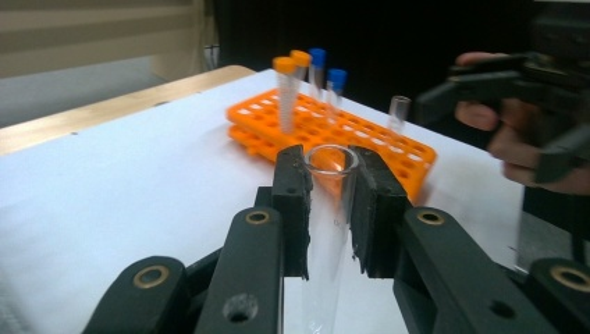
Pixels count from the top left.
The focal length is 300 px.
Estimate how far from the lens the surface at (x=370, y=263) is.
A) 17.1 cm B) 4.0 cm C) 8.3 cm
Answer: C)
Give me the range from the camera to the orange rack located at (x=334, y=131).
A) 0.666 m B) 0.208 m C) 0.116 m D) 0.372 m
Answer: D)
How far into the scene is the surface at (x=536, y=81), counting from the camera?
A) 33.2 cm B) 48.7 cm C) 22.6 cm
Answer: C)
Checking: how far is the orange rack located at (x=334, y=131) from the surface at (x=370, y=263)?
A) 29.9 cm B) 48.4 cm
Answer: A)
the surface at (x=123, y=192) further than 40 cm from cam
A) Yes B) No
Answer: B)
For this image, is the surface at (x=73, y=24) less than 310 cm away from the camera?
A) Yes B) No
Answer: A)
